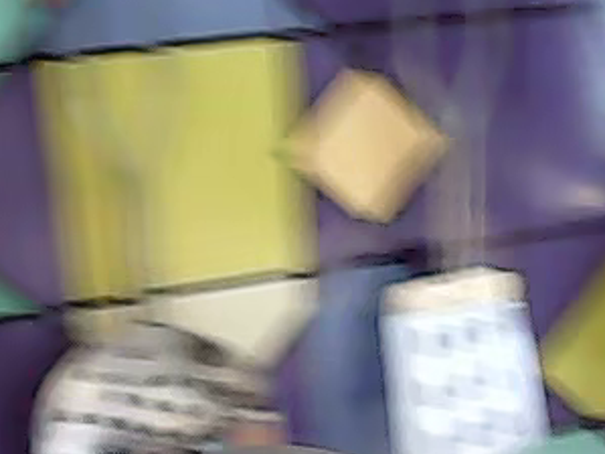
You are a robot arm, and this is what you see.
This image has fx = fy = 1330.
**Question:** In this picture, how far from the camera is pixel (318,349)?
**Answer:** 0.348 m

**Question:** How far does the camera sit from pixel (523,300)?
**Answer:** 0.362 m

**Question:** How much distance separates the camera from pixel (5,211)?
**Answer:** 0.314 m

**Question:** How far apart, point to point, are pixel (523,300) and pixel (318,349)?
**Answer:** 0.059 m

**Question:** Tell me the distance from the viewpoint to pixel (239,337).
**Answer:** 0.341 m

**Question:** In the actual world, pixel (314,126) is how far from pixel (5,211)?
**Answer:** 0.079 m

